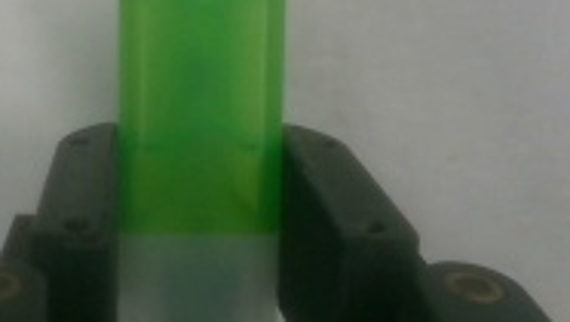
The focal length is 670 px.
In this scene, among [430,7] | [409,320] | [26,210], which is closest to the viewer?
[409,320]

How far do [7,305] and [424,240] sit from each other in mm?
104

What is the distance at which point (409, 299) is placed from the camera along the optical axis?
2.82 inches

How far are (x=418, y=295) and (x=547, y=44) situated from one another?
0.101 m

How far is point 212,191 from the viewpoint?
0.080 m

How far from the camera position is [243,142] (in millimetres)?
81

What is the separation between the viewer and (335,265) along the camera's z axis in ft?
0.237

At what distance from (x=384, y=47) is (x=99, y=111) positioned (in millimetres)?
60

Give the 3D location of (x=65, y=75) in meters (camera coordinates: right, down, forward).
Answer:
(-0.043, -0.017, 0.124)

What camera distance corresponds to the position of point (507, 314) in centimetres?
6.9

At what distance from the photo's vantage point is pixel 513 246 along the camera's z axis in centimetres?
15.4

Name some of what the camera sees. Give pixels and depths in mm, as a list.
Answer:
- highlighter (200, 225): 80 mm

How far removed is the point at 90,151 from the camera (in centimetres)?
8.2

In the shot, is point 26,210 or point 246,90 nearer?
point 246,90

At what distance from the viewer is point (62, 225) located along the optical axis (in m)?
0.065

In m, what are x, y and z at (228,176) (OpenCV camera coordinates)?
(-0.007, 0.002, 0.080)

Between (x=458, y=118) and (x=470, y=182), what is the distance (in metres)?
0.014

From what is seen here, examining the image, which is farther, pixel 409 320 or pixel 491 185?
pixel 491 185
